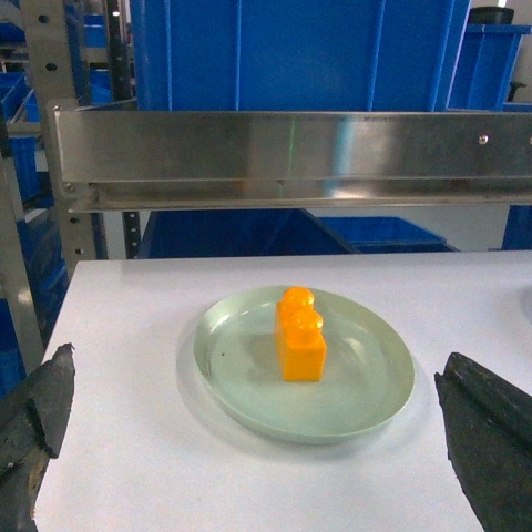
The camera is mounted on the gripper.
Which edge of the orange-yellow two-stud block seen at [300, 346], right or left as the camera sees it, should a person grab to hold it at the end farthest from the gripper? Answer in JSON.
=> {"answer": "right"}
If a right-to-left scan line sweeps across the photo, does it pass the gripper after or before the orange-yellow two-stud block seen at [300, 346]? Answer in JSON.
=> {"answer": "after"}
